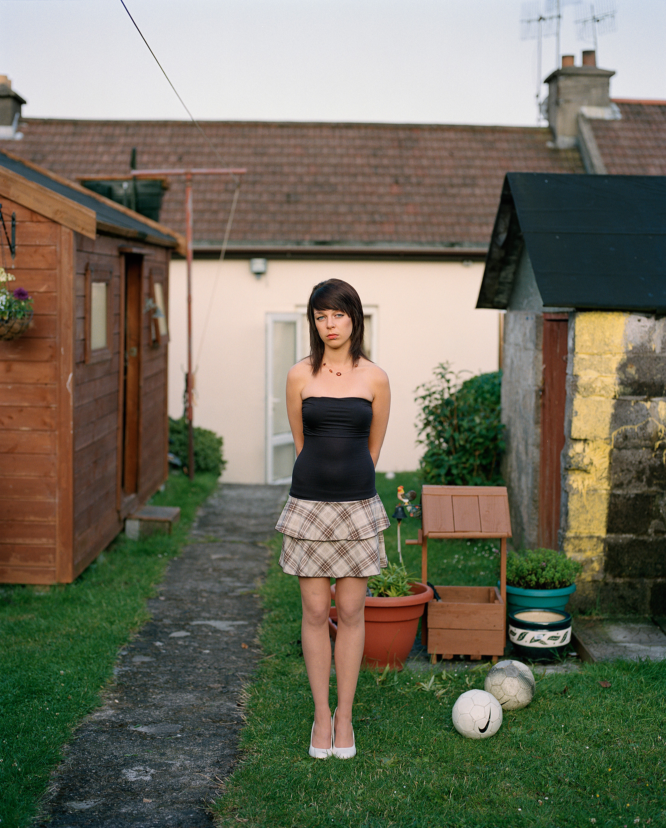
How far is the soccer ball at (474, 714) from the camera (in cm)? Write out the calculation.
Edges: (452, 714), (502, 714)
Real size ≈ 22.3 cm
Size in the image = 502 − 452 = 50 px
Focal length ≈ 820 px
Depth = focal length × real size ÷ size in the image = 820 × 22.3 ÷ 50 = 365.7 cm
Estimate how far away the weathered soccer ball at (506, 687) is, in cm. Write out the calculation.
Edges: (484, 685), (535, 685)
Real size ≈ 24.4 cm
Size in the image = 535 − 484 = 51 px
Depth = focal length × real size ÷ size in the image = 820 × 24.4 ÷ 51 = 392.3 cm
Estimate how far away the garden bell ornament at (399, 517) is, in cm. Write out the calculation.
Edges: (394, 509), (402, 562)
Real size ≈ 30.1 cm
Size in the image = √((402 − 394)² + (562 − 509)²) = 54 px
Depth = focal length × real size ÷ size in the image = 820 × 30.1 ÷ 54 = 457.1 cm
